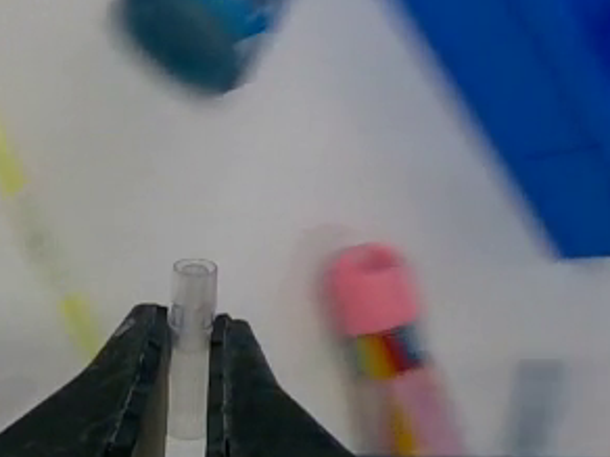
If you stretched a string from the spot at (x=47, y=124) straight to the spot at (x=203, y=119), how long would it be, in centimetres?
8.1 centimetres
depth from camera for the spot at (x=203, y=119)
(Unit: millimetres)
394 millimetres
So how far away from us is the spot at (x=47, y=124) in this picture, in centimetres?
34.2 centimetres
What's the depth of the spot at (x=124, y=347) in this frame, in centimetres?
12.1 centimetres
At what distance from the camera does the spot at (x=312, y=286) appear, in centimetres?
42.8 centimetres
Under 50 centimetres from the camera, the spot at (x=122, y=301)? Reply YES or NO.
YES
